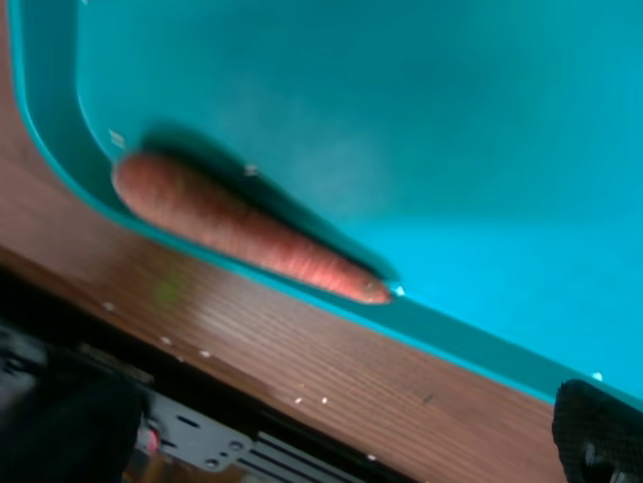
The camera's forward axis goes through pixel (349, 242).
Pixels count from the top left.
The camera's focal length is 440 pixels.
Give the position of the carrot in the camera frame (x right, y down, z forward), in metres. [-0.069, -0.019, 0.166]
